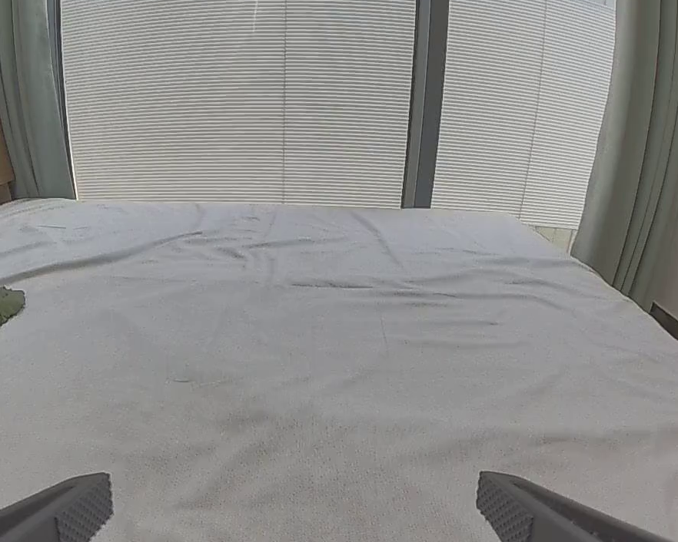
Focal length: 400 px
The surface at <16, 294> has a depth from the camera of 596 mm.
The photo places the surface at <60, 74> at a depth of 1228 mm.
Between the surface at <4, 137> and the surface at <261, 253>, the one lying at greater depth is the surface at <4, 137>.
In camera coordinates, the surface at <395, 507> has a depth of 338 mm.
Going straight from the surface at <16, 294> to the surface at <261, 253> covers 531 mm.
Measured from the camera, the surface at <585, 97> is 1350 mm away.
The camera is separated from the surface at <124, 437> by 386 mm.
